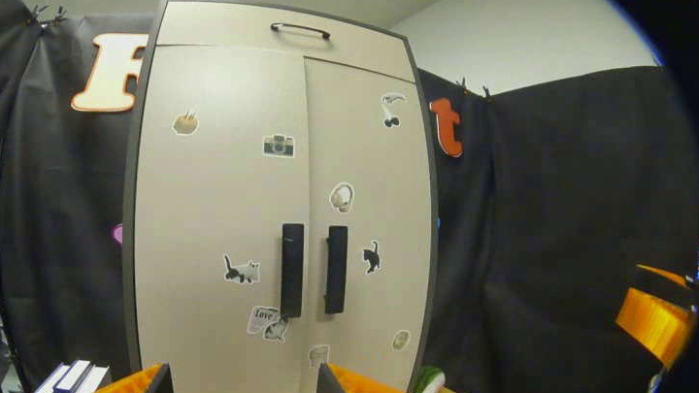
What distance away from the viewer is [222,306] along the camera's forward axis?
36.0 centimetres

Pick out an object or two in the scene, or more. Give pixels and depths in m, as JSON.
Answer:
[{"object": "beige cabinet", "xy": [247, 199], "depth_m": 0.395}]

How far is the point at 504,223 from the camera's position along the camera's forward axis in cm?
112.8

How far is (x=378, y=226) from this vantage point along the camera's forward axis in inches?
19.41

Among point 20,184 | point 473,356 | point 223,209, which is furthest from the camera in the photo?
point 473,356

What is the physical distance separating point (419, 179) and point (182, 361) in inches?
19.96

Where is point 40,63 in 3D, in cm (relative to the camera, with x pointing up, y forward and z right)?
(49.6, 47.0, -79.5)

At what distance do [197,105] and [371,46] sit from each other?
0.390 metres

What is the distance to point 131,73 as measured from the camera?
0.618 m

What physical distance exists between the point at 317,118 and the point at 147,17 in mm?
738

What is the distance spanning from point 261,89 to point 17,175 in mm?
653

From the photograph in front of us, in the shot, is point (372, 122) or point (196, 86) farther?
point (372, 122)

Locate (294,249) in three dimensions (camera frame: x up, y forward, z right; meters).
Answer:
(-0.079, 0.393, -0.070)

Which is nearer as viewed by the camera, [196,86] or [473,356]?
[196,86]

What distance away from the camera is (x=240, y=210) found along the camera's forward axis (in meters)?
0.389

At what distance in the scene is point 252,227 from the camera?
0.393 m

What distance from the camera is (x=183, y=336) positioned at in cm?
32.9

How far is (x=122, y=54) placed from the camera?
0.607 metres
